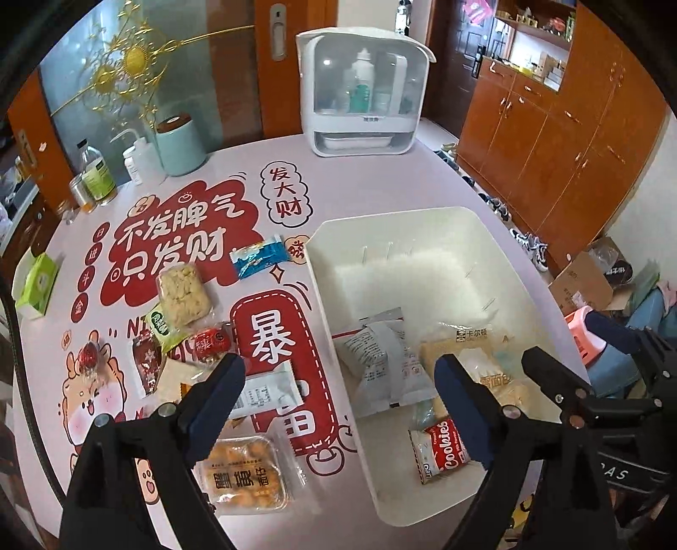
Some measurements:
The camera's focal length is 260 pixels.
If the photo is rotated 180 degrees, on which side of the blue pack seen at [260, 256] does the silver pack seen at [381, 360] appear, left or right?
Left
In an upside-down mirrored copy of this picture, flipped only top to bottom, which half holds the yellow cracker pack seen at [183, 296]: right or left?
Left
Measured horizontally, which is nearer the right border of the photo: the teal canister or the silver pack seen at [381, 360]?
The silver pack
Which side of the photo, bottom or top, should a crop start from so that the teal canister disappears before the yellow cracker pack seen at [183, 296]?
Top
